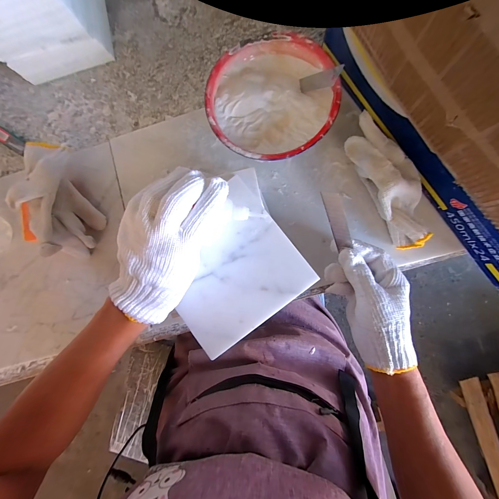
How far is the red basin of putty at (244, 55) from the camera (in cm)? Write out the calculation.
Endpoints: (204, 96), (342, 96)
Physical size ~ 18.9 cm
Apparent size = 342 - 204 = 138 px
Focal length ~ 230 px
Distance from the camera = focal length * physical size / apparent size = 230 * 18.9 / 138 = 31.5 cm
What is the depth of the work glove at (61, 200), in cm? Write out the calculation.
Endpoints: (26, 146), (88, 256)
Physical size ~ 18.0 cm
Apparent size = sqrt((88 - 26)**2 + (256 - 146)**2) = 126 px
Distance from the camera = focal length * physical size / apparent size = 230 * 18.0 / 126 = 32.9 cm
